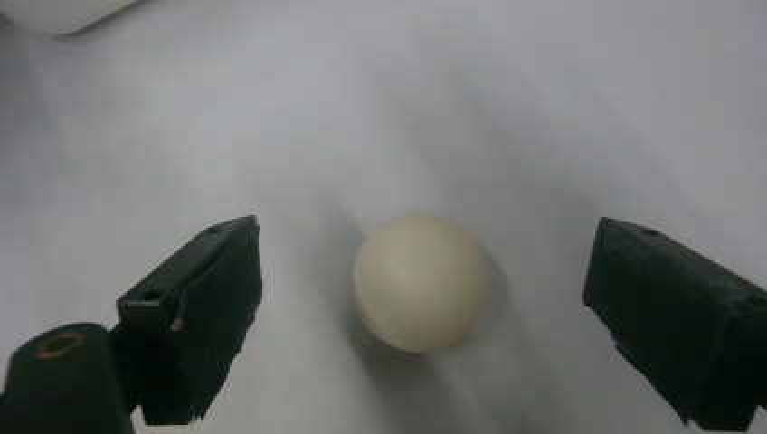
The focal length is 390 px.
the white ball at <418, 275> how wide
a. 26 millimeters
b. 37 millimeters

b. 37 millimeters

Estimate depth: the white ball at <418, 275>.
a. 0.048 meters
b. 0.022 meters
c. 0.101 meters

c. 0.101 meters

